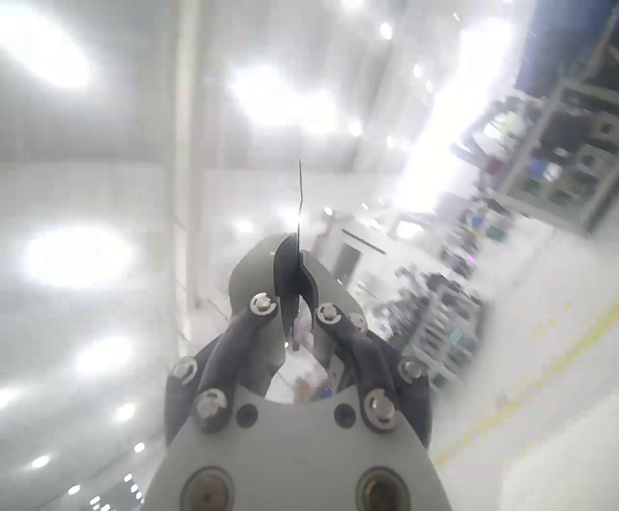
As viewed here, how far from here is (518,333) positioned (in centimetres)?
234.3

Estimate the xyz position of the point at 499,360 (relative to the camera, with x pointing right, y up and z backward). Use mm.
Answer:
(2159, -1144, -2374)

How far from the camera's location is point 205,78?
2.87 m

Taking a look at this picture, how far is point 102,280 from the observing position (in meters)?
3.26

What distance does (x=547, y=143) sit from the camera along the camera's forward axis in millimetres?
2247

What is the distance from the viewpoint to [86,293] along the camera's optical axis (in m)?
3.16

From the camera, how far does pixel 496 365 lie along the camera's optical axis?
238.5cm

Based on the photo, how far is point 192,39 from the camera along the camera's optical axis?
255.3cm

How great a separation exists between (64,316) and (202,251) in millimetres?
2115

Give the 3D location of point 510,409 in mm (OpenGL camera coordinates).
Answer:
(1664, -1224, -1683)

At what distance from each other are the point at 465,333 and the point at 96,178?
5380 mm

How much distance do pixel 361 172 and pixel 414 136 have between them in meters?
1.61

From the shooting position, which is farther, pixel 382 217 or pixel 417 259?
pixel 382 217

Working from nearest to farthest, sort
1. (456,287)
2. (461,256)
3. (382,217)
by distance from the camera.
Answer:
(456,287)
(461,256)
(382,217)

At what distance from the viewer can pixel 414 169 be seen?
19.943 feet

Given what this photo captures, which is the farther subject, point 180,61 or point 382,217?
point 382,217

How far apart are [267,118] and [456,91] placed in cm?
444.7
